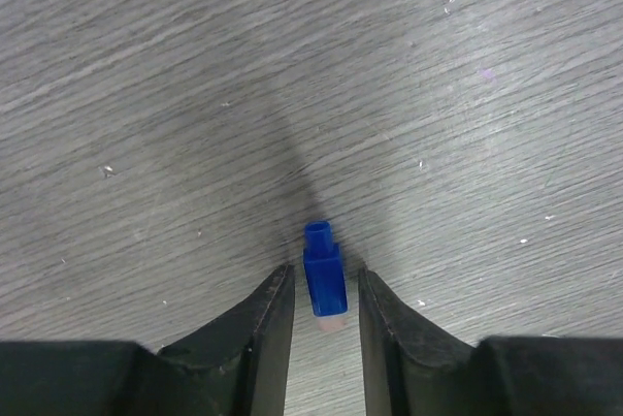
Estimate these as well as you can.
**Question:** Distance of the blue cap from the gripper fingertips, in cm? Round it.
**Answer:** 1 cm

